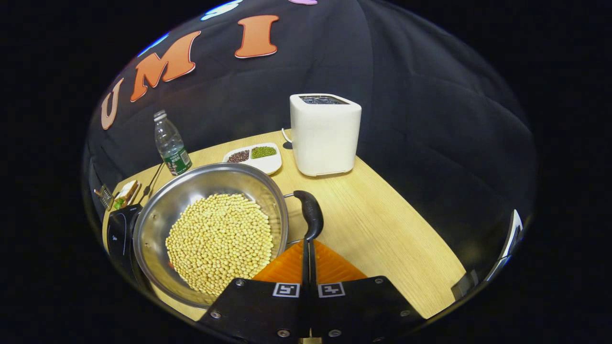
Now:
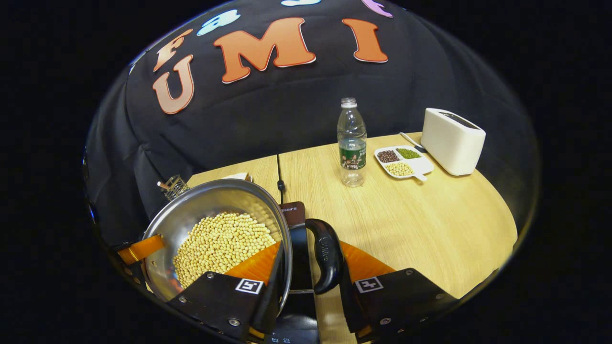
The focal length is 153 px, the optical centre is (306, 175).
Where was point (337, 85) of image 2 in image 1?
[214, 88]
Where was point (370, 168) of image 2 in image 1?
hidden
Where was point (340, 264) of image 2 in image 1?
on the gripper
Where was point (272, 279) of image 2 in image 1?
on the gripper
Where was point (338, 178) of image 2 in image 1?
hidden
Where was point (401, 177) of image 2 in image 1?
hidden
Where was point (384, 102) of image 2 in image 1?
[265, 98]
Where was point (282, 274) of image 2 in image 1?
on the gripper
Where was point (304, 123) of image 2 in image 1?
[184, 130]
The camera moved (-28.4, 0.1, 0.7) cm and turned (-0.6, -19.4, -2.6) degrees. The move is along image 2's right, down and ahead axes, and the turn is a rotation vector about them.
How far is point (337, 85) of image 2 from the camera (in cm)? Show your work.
In image 1: (214, 88)
Lens distortion: too large to triangulate
Depth by eye ≈ 45.9 cm
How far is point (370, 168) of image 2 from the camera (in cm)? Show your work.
In image 1: hidden, so can't triangulate
Depth by eye ≈ 38.4 cm
